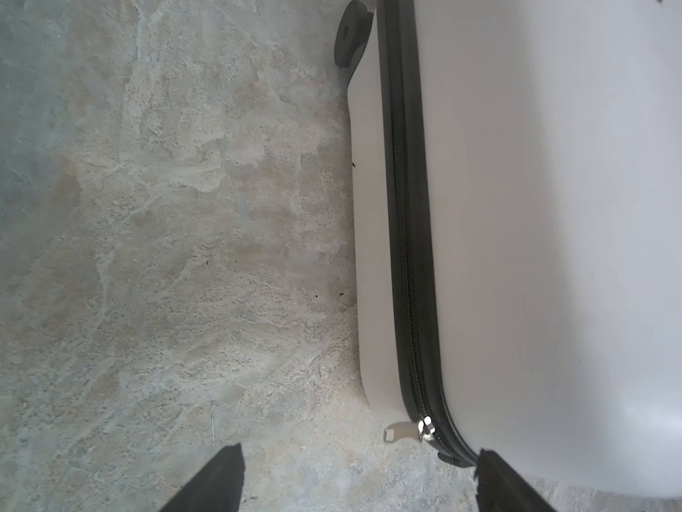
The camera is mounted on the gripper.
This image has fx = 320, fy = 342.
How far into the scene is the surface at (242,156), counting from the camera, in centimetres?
29.3 centimetres.
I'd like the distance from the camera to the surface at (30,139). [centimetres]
23.1 centimetres.
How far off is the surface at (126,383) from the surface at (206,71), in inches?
9.9 inches.
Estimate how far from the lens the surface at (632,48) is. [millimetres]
128 millimetres.
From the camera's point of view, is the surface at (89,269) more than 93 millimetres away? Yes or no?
Yes.
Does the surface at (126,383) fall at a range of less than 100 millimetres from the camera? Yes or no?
No.
